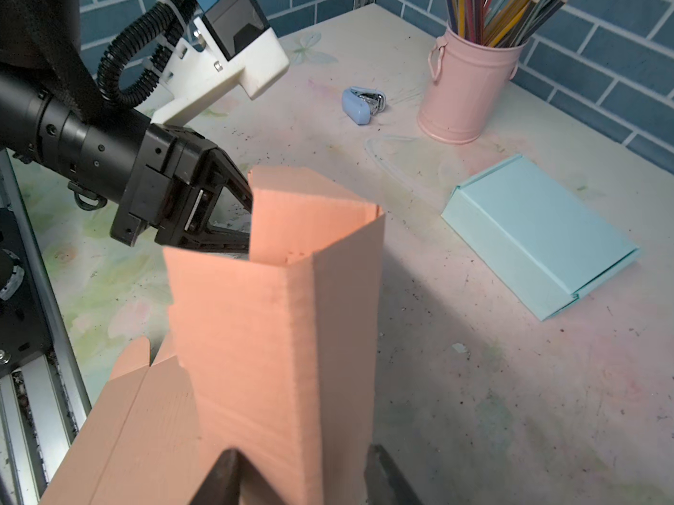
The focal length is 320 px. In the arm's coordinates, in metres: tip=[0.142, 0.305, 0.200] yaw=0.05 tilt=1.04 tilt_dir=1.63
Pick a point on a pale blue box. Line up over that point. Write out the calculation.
Pale blue box: at (549, 247)
Going straight down, the gripper lands at: (295, 464)
Offset right in the picture ≈ 0.246 m
Offset up in the picture ≈ 0.185 m
Picture right, in the arm's axes = (cos(yaw), sin(yaw)) = (cos(0.05), sin(0.05)) = (0.999, 0.050)
Picture up, in the arm's axes = (-sin(yaw), cos(yaw)) = (-0.050, 0.999)
Move = offset right * picture right + offset up * picture up = 0.246 * (0.999, 0.050) + 0.185 * (-0.050, 0.999) = (0.237, 0.197) m
New position = tip + move = (0.142, 0.305) + (0.237, 0.197) = (0.379, 0.502) m
Length of the move = sqrt(0.237^2 + 0.197^2) = 0.308 m
Lined up to begin with (within 0.02 m)? 0.308 >= 0.02, so no
